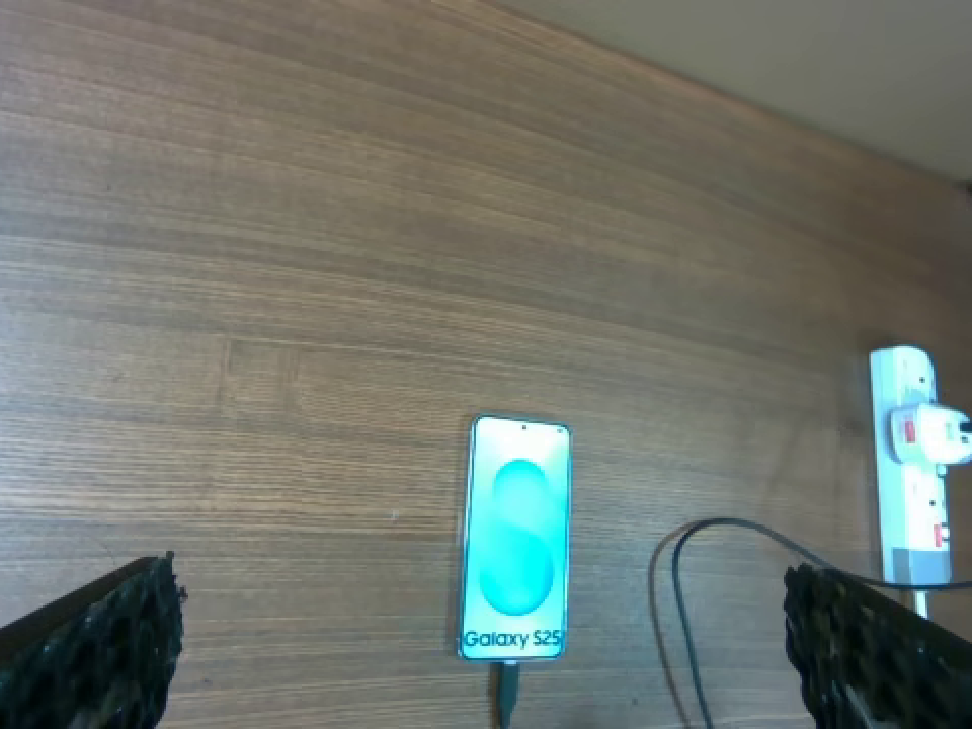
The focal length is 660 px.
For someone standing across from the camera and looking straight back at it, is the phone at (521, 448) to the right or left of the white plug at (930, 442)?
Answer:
Right
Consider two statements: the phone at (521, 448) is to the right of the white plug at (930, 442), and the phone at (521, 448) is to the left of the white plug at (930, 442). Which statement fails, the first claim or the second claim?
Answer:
The first claim
